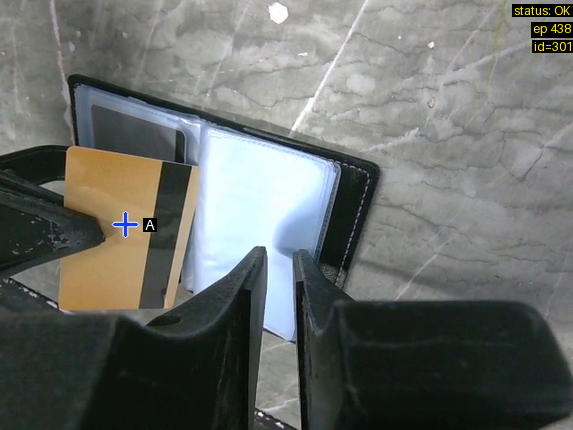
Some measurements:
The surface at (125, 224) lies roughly 7.4 cm from the fingertips.
